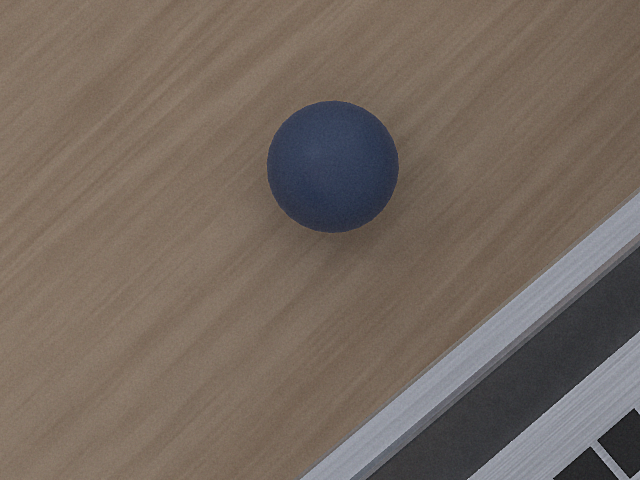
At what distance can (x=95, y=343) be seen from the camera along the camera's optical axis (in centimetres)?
50.2

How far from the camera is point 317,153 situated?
471mm

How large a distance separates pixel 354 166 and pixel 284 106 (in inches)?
2.17

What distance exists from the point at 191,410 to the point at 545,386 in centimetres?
14.0

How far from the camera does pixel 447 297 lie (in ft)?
1.666

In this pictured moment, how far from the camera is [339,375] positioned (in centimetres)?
50.3

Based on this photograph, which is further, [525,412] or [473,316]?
[473,316]

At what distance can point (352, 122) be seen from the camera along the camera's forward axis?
1.561ft

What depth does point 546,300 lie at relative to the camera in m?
0.291

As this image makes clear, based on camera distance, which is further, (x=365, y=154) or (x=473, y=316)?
(x=473, y=316)

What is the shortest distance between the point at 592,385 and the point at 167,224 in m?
0.150

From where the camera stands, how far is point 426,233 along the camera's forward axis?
1.676 feet

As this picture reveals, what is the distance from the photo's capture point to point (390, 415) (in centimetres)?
28.7

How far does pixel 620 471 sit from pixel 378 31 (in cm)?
16.8

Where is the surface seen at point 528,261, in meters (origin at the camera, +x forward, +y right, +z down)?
(0.511, 0.070, 0.007)

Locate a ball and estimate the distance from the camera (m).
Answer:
[332, 166], 0.470 m

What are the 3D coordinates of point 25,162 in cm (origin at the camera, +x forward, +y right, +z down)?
(51.0, -9.9, -2.6)

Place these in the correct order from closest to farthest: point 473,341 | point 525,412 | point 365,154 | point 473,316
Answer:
point 473,341, point 525,412, point 365,154, point 473,316
